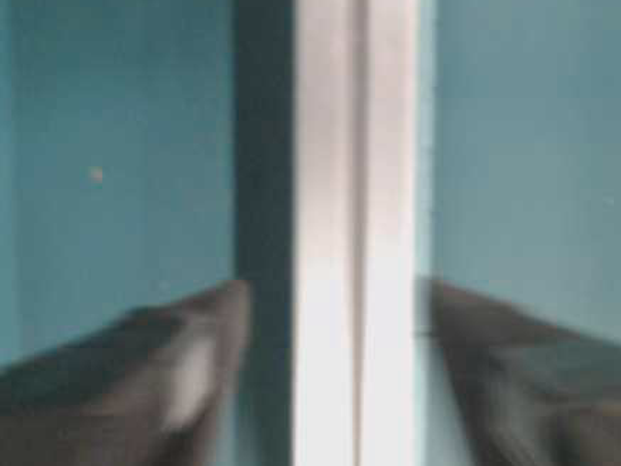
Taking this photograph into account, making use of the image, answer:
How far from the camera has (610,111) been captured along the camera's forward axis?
286mm

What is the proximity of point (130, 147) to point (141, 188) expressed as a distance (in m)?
0.01

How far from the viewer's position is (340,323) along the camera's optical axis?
0.26 m

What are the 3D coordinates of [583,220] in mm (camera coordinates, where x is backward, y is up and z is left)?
(-289, 4, -88)

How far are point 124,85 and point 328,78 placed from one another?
73mm

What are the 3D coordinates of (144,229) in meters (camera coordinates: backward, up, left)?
(-0.293, 0.001, 0.054)

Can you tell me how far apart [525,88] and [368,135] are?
0.06 metres

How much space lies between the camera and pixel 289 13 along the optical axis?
28.5cm

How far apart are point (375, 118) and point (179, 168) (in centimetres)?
7.2

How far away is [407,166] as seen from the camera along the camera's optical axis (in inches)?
10.09

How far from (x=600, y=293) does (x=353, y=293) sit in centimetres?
8.6

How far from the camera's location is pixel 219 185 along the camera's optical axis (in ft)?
0.96

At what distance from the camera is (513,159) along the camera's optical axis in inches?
11.38

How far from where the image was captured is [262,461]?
298 millimetres

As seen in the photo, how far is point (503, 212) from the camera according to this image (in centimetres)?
29.0

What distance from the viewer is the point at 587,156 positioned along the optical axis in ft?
0.94

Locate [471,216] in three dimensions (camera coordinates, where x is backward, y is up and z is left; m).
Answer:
(-0.291, 0.005, -0.052)

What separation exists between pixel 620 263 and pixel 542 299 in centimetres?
2.8
